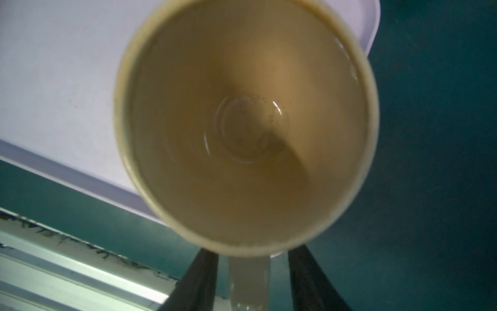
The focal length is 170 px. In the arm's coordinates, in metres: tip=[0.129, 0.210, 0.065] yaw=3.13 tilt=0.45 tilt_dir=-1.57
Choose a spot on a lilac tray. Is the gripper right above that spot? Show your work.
Lilac tray: at (53, 80)
Spot straight below the gripper: (247, 204)
Error right in the image ≈ -0.157 m
Error up in the image ≈ 0.097 m
Image right, in the arm's axes = (cos(yaw), sin(yaw)) = (cos(3.13), sin(3.13)) = (-1.000, 0.012)
Image up, in the arm's axes = (-sin(yaw), cos(yaw)) = (-0.012, -1.000)
Move = error right × image right + error up × image up = -0.157 × (-1.000, 0.012) + 0.097 × (-0.012, -1.000) = (0.156, -0.099) m
Target = tip + move = (0.129, 0.210) + (0.156, -0.099) = (0.285, 0.111) m
Distance to move = √(0.156² + (-0.099)²) = 0.185 m
Lined up (within 0.02 m)? 0.185 ≥ 0.02, so no
